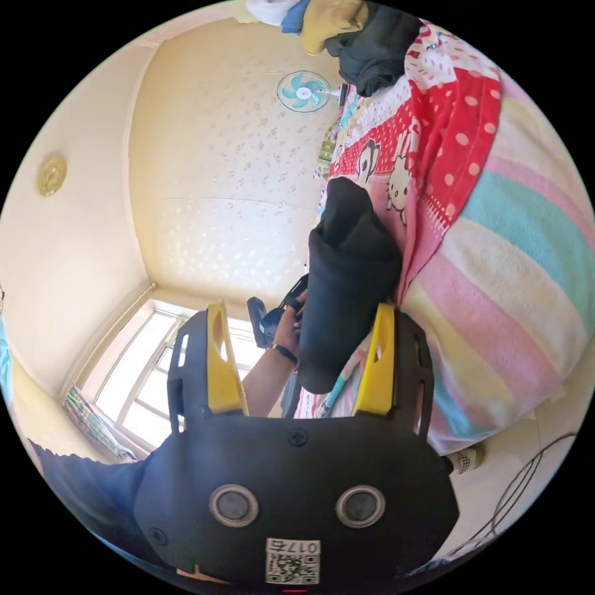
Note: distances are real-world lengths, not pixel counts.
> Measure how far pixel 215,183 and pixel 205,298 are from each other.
about 1.63 m
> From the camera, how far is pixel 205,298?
about 2.44 m
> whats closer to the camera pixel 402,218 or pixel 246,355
pixel 402,218
